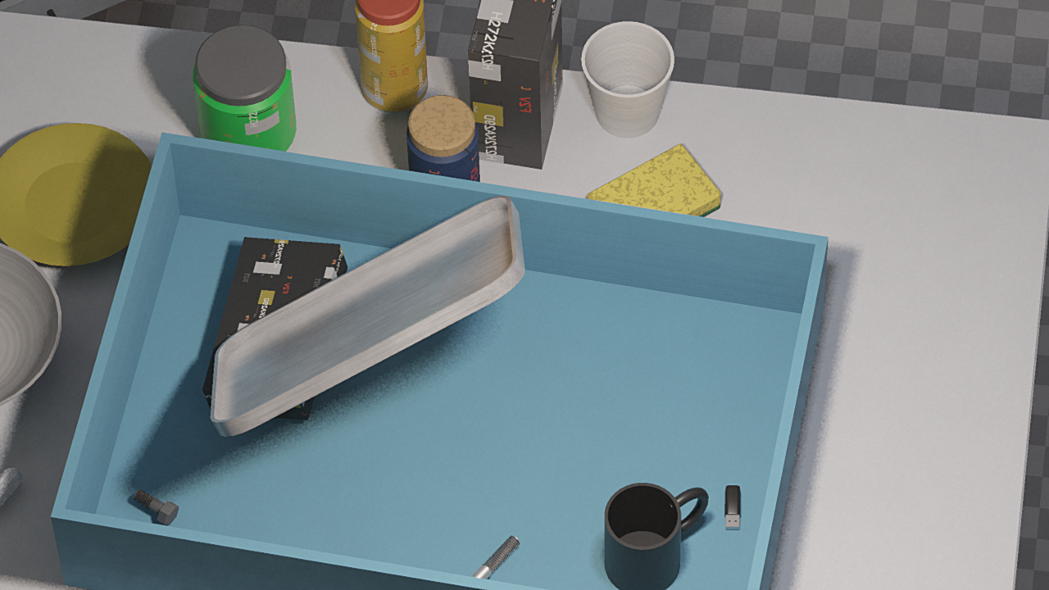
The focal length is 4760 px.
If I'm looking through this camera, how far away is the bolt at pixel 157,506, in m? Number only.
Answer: 4.15
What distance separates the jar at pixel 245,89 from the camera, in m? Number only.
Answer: 4.26
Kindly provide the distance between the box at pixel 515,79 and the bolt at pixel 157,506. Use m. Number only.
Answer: 0.50
